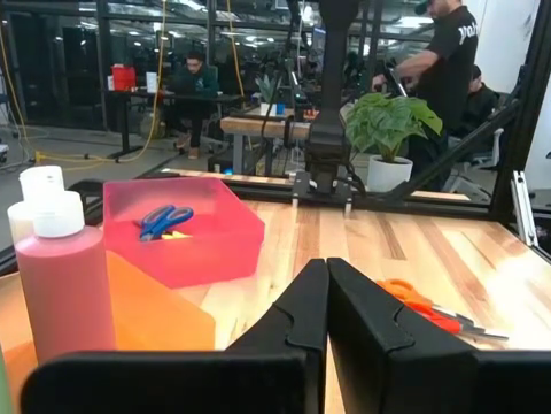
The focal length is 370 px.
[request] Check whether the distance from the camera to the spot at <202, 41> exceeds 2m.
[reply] yep
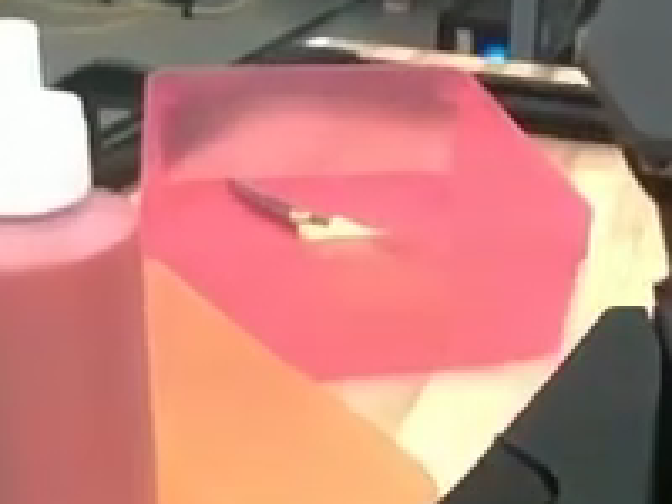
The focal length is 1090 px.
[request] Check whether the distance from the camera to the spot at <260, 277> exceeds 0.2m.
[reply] yep
